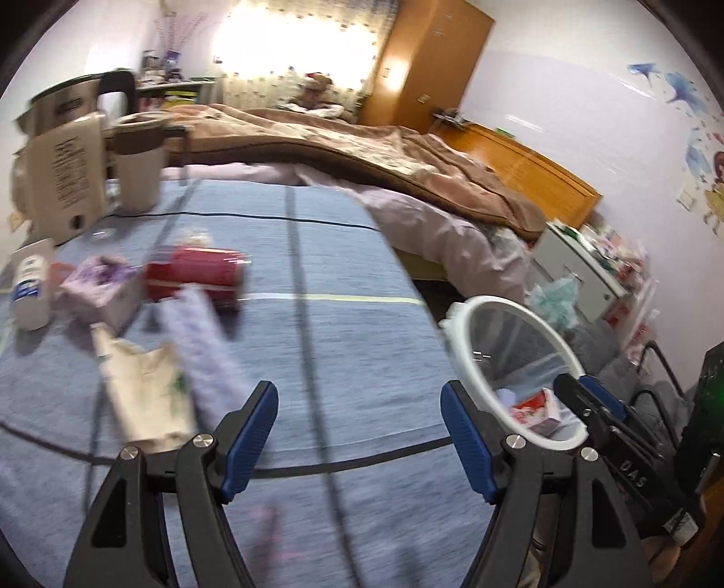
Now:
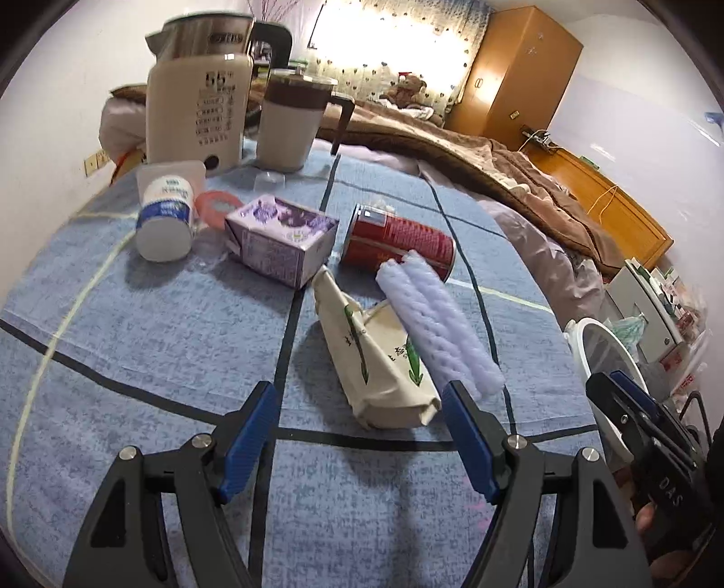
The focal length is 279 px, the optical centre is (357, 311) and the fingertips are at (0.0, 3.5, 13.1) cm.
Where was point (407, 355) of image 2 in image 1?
[172, 390]
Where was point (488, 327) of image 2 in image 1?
[306, 340]
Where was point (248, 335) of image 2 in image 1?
[80, 384]
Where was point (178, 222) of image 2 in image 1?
[32, 299]
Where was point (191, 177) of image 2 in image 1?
[44, 252]
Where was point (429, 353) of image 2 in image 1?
[192, 386]
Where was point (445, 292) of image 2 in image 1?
[207, 323]
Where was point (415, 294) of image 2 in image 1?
[180, 329]
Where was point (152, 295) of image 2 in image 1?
[30, 360]
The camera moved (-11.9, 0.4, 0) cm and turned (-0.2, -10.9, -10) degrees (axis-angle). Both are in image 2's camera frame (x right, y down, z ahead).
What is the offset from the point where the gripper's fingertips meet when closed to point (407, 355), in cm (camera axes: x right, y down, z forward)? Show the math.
In image 1: (172, 390)
Lens distortion: too large to triangulate
Depth ≈ 15.6 cm
Right of the camera = (x - centre x) × depth / focal length = (407 - 357) × 15.6 / 279 = 2.8 cm
Down from the camera = (y - centre y) × depth / focal length = (355 - 311) × 15.6 / 279 = 2.5 cm
From the fingertips = (right, down, depth) - fingertips = (2.8, 2.5, 15.6) - (0.0, 3.5, 13.1) = (2.8, -1.0, 2.5) cm
Between the fingers? no
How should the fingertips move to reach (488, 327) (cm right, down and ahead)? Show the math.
In image 1: (306, 340)
Lens distortion: too large to triangulate
Depth ≈ 22.8 cm
Right of the camera ≈ 11.7 cm
Down from the camera ≈ 1.4 cm
From the fingertips = (right, down, depth) - fingertips = (11.7, 1.4, 22.8) - (0.0, 3.5, 13.1) = (11.7, -2.1, 9.7) cm
Between the fingers? no
